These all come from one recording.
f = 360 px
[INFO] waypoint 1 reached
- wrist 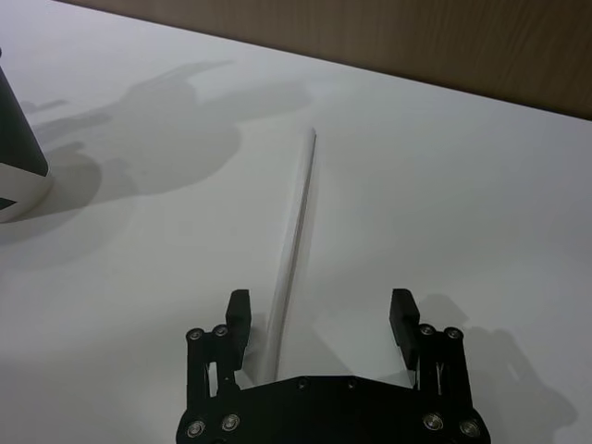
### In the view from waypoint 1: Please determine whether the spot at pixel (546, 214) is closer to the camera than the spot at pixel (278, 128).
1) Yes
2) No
1)

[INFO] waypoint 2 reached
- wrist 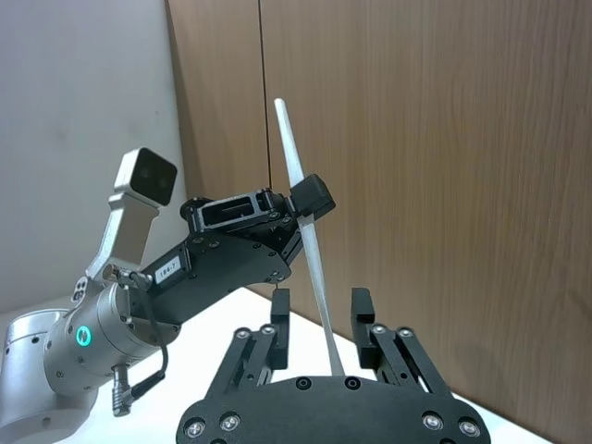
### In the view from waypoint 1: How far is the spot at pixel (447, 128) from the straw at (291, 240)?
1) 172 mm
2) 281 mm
1)

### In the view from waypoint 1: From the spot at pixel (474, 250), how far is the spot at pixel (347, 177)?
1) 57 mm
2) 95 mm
2)

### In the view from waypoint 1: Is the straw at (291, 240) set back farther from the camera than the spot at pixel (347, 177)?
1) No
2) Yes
1)

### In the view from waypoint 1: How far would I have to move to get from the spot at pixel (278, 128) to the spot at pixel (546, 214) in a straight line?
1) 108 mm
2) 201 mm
2)

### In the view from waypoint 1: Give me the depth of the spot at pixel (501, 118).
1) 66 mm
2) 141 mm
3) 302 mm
3)

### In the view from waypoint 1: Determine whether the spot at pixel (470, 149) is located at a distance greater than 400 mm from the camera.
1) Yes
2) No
2)

